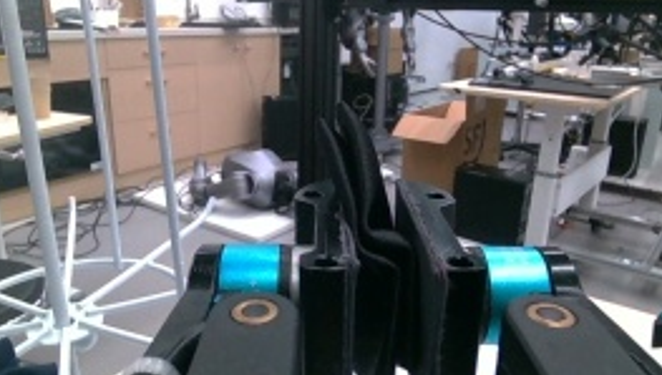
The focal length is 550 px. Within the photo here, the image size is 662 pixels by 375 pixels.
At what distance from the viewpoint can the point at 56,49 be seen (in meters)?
2.415

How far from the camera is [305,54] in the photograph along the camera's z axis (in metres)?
1.497

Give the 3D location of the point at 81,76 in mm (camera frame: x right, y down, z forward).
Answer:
(-1164, -517, 2526)

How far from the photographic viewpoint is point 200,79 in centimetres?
309.1

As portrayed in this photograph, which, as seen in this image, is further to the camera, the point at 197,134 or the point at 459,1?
the point at 197,134

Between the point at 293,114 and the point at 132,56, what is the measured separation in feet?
3.041

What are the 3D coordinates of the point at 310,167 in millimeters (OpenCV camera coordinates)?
(-59, -57, 1574)

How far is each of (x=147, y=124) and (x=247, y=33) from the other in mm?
872

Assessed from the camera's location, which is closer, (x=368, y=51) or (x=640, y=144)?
(x=640, y=144)

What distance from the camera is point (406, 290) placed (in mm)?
93

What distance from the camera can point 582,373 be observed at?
0.201 feet

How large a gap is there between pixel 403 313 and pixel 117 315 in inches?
74.72

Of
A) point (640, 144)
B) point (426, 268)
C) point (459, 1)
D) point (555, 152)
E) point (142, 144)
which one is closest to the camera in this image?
point (426, 268)

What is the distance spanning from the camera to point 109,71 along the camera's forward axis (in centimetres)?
265.5

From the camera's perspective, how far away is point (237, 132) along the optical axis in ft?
11.136

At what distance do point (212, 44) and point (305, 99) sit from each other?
1791 mm

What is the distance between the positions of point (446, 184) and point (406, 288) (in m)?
2.288

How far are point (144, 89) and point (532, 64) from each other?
1.886 meters

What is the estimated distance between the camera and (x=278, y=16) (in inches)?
142.35

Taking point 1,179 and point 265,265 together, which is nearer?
point 265,265

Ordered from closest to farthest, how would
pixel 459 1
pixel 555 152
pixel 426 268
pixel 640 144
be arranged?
pixel 426 268, pixel 459 1, pixel 555 152, pixel 640 144

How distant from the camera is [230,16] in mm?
3523

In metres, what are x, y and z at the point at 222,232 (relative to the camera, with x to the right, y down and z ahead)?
(-0.469, 0.196, 2.350)
